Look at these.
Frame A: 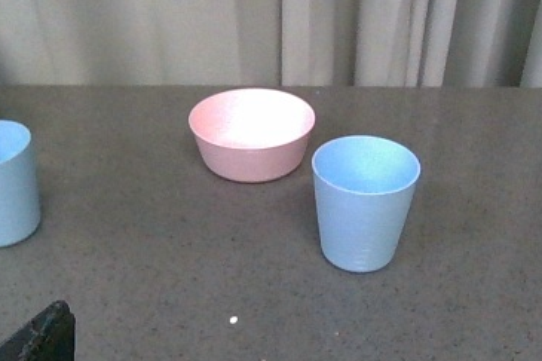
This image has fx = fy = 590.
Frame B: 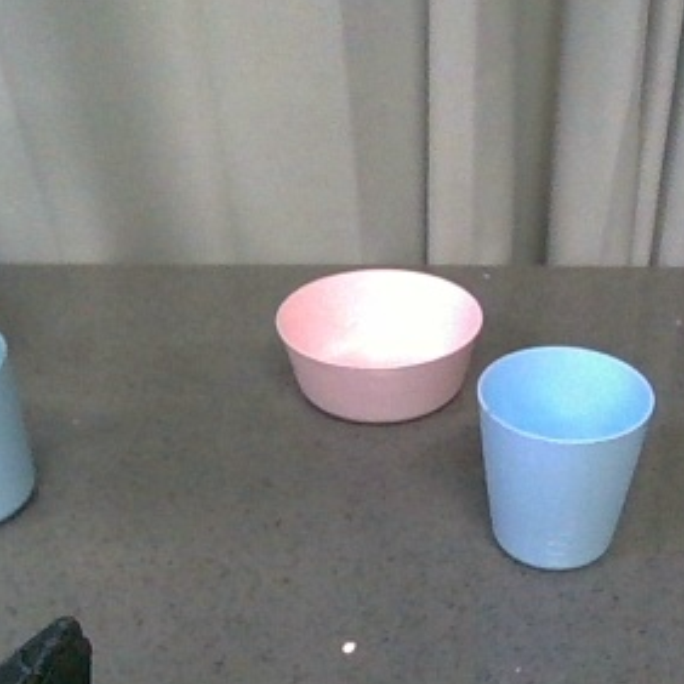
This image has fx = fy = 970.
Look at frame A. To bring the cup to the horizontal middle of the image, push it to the left.
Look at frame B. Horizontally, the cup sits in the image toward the right.
